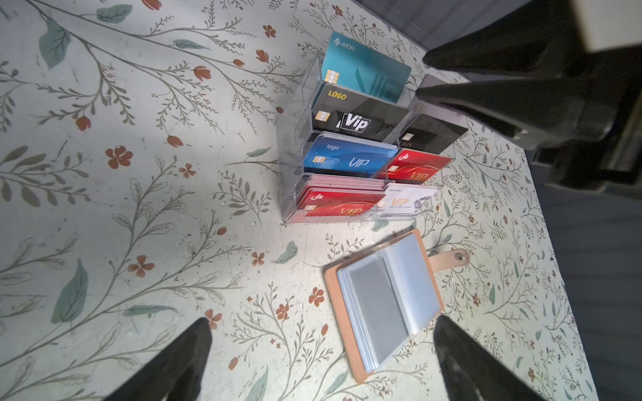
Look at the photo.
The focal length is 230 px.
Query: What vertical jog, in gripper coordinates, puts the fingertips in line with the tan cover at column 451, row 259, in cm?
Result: The TCP, moving up or down in the gripper's frame to center on the tan cover at column 451, row 259, needs to go 11.7 cm down.
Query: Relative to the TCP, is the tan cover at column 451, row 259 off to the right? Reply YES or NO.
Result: YES
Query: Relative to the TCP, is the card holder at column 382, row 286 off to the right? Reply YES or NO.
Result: YES
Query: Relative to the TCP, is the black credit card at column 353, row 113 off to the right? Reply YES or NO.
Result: YES
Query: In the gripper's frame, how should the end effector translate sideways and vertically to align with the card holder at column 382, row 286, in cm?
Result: Aligning the claw with the card holder at column 382, row 286 in the gripper frame takes 7.0 cm right and 10.2 cm down.
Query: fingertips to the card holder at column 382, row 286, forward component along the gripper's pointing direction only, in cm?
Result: The card holder at column 382, row 286: 12.0 cm.
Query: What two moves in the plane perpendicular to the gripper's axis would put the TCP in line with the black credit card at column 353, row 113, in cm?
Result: Move the gripper 2.9 cm right and 6.4 cm up.
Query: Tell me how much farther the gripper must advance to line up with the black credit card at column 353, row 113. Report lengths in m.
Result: Estimated 0.138 m.
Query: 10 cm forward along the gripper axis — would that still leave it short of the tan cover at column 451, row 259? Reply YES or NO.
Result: YES
